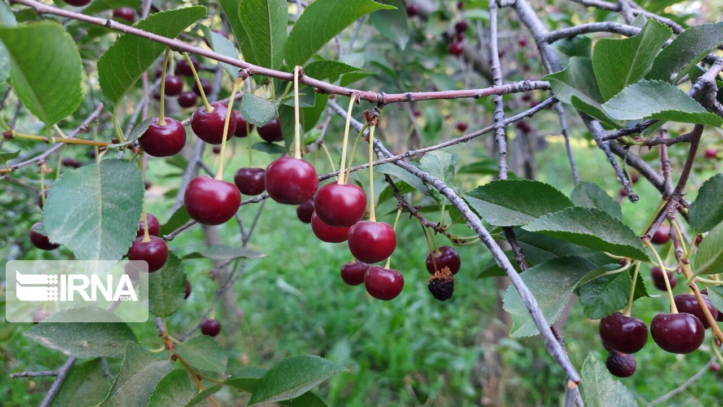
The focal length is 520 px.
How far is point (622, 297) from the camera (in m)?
0.215
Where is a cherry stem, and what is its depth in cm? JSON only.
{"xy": [226, 127], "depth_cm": 17.7}
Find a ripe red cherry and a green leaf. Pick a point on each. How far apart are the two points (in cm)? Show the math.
Ripe red cherry: at (211, 200), depth ≈ 18.4 cm
Green leaf: at (590, 231), depth ≈ 19.2 cm
Difference across the image ≈ 13.8 cm
Depth difference = 19.2 - 18.4 = 0.8 cm
Straight-line distance = √(difference across the image² + depth difference²) = √(13.8² + 0.8²) = 13.8 cm
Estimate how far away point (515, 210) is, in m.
0.217
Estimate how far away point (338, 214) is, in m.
0.182
